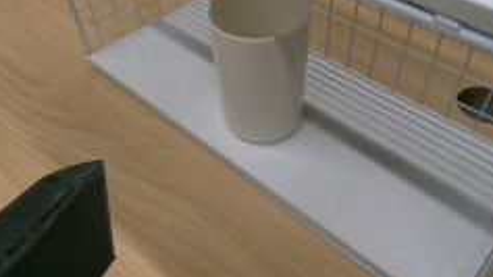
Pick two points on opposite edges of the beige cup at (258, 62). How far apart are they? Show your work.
Real size ~ 6.3 cm
Edge pixels: (215, 62), (306, 62)
Size in the image = 306 - 215 = 91 px
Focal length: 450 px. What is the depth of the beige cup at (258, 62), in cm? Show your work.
Distance = focal length * real size / size in the image = 450 * 6.3 / 91 = 31.2 cm
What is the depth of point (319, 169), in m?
0.34
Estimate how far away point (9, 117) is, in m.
0.41
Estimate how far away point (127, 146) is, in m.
0.38
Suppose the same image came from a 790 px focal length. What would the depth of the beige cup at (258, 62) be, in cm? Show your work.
Distance = focal length * real size / size in the image = 790 * 6.3 / 91 = 54.7 cm
